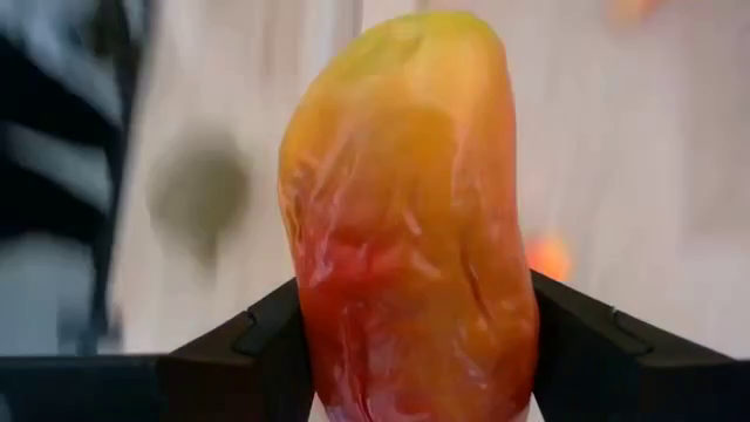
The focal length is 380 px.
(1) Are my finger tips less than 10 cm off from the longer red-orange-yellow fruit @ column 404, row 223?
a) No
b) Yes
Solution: b
